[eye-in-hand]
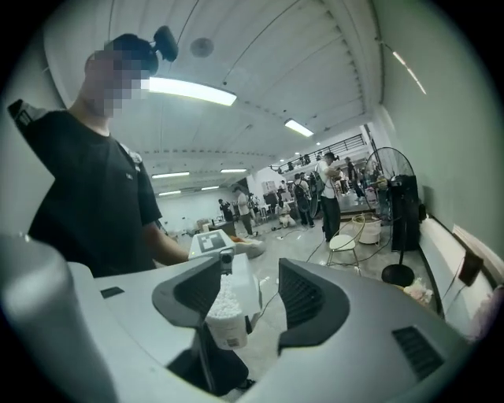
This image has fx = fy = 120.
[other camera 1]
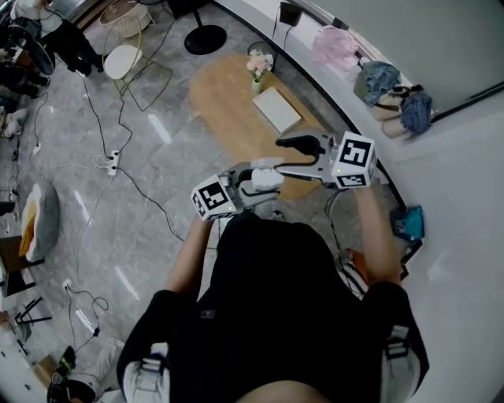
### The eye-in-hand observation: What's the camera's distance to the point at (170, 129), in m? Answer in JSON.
{"value_m": 1.94}

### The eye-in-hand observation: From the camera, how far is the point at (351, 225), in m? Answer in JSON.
{"value_m": 2.52}

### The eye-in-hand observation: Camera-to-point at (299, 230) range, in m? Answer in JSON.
{"value_m": 3.38}

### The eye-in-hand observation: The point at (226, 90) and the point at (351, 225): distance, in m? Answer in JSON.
{"value_m": 3.81}

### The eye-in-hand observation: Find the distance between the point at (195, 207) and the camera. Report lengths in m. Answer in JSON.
{"value_m": 4.96}

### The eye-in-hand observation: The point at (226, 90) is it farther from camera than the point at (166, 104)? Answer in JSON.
{"value": false}

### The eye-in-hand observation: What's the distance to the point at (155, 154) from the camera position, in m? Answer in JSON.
{"value_m": 2.49}

